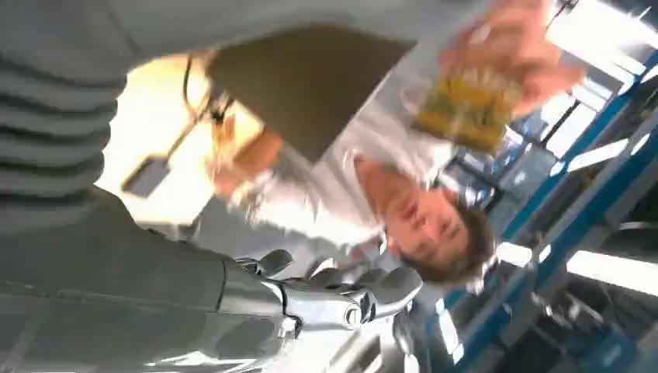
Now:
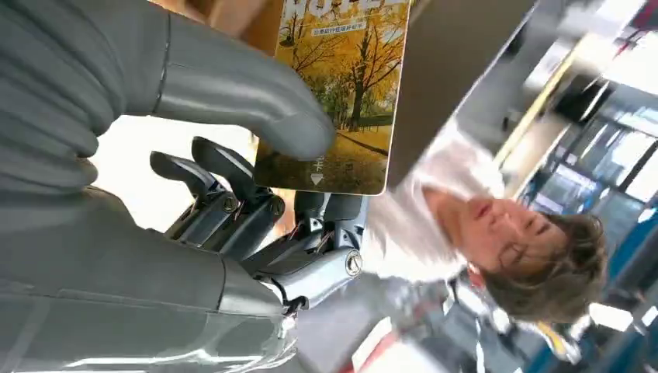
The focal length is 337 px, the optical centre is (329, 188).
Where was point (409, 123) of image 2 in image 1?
[332, 100]
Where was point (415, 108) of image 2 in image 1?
[339, 86]
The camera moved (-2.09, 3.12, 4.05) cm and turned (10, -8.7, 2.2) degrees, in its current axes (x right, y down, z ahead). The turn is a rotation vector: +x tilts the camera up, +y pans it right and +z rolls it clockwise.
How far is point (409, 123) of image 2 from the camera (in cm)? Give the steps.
Match in image 1: (332, 100)
Lens distortion: small
Without the rotation = (332, 100) rotated by (-10, 8.7, -2.2) degrees = (381, 159)
Shift in y = 159 - 123 = 36 px
Pixels from centre = 159 - 188 = -29 px
Depth = (focal length * move down - pixels from centre * move ahead) / shift = (337 * 3.12 - (-29) * 4.05) / 36 = (1051.44 - (-117.45)) / 36 = 1168.89 / 36 = 32.5 cm
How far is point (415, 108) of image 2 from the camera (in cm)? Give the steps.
Match in image 1: (339, 86)
Lens distortion: small
Without the rotation = (339, 86) rotated by (-10, 8.7, -2.2) degrees = (387, 145)
Shift in y = 145 - 108 = 37 px
Pixels from centre = 145 - 188 = -43 px
Depth = (focal length * move down - pixels from centre * move ahead) / shift = (337 * 3.12 - (-43) * 4.05) / 37 = (1051.44 - (-174.15)) / 37 = 1225.59 / 37 = 33.1 cm
